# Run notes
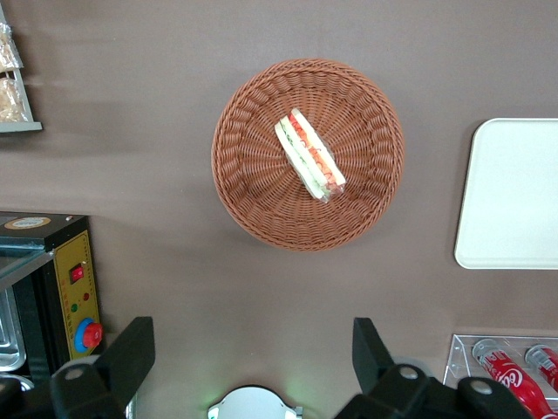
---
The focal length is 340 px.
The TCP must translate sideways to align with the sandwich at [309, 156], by 5.4 centimeters to the right.
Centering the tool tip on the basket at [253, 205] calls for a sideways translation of 3.3 centimeters to the left.
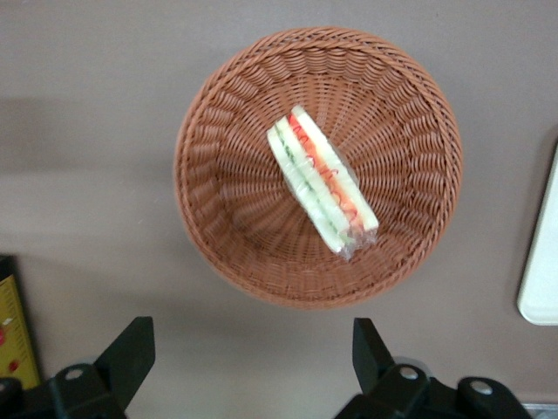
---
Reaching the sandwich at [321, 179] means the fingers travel 4.9 centimeters to the right, 5.9 centimeters up and 15.1 centimeters forward.
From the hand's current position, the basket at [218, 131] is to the left.
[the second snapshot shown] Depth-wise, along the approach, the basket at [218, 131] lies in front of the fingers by 22.0 centimeters.
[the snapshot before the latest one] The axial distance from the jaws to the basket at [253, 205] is 41.4 centimeters.
